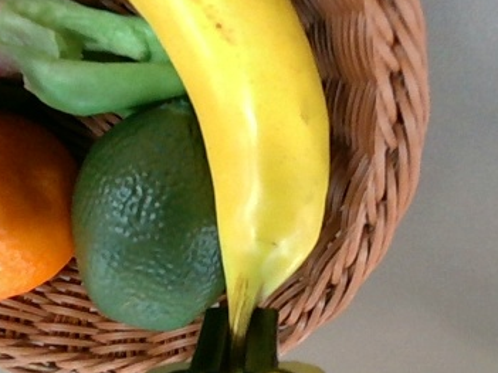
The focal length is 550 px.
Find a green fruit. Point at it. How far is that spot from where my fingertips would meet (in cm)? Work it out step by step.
Where the fingertips would meet: at (241, 338), depth ≈ 16.4 cm
Green fruit: at (142, 199), depth ≈ 17.4 cm
Forward = object depth - fingertip depth = 17.4 - 16.4 = 1.0 cm
Right of the fingertips ≈ -3.2 cm
Down from the fingertips ≈ -4.0 cm
Total distance = √(forward² + right² + down²) = √(1.0² + (-3.2)² + (-4.0)²) = 5.2 cm
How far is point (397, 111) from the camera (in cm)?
15.9
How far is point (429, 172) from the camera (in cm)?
24.0
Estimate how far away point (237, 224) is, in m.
0.159
